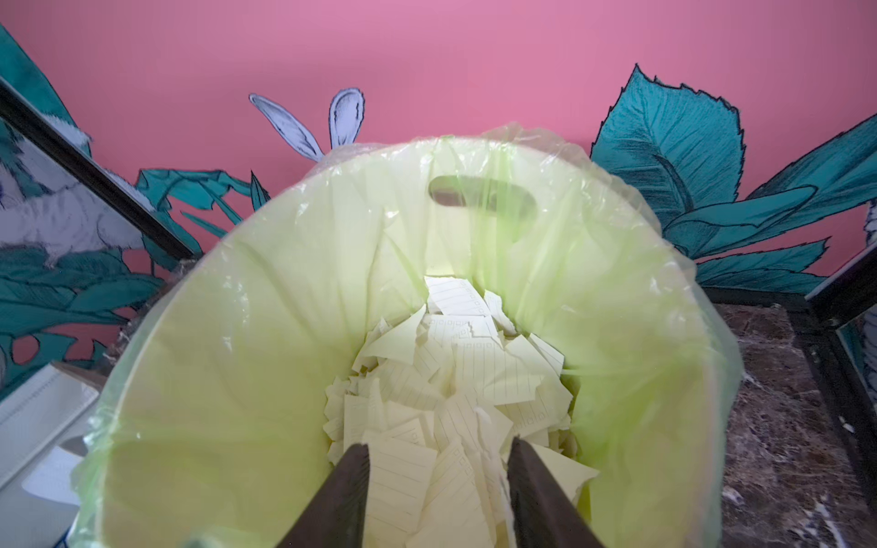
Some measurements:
Query: What is the fingertip distance to the yellow-green bag at (284, 293)?
Result: Approximately 7.5 inches
Query: Is the gap between the fingertips and the takeout receipts at (456, 379) smaller than 4 inches? Yes or no?
Result: No
